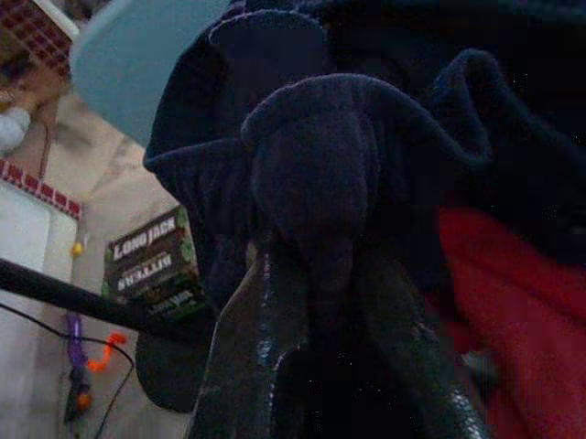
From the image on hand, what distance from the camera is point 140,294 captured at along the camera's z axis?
749 mm

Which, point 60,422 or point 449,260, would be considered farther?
point 60,422

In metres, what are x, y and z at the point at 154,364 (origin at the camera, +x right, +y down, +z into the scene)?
(-0.314, 0.315, 0.811)

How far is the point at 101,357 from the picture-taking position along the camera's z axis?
35.00 inches

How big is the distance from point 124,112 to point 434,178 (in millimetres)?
277

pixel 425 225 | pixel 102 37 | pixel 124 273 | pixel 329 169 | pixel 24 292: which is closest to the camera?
pixel 329 169

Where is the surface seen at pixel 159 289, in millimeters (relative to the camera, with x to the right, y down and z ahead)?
(-281, 140, 754)

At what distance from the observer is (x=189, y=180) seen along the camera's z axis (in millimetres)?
111

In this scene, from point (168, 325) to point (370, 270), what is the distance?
0.803 m

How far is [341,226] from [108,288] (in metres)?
0.839

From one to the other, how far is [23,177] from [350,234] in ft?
4.154

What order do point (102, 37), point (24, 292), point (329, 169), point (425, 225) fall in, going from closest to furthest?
point (329, 169), point (425, 225), point (102, 37), point (24, 292)

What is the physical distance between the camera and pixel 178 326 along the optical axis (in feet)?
2.685

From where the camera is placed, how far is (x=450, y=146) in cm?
7.2

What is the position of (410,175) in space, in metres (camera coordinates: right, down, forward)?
(0.023, -0.009, 0.077)

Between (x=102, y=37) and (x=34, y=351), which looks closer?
(x=102, y=37)

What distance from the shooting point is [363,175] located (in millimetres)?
66

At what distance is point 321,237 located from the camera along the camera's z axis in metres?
0.066

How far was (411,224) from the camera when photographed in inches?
3.29

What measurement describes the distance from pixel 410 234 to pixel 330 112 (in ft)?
0.120

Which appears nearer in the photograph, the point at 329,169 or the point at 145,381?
the point at 329,169

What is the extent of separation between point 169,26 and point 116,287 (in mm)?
650

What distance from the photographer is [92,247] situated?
3.589 ft
